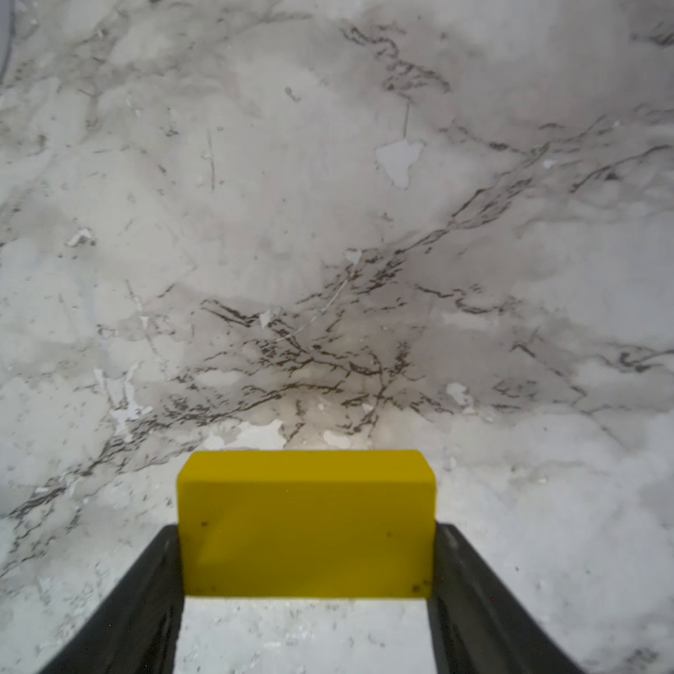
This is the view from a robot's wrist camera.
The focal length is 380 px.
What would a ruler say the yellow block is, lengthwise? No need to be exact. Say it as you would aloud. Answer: six centimetres
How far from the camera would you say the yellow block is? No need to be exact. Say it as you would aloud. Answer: eight centimetres
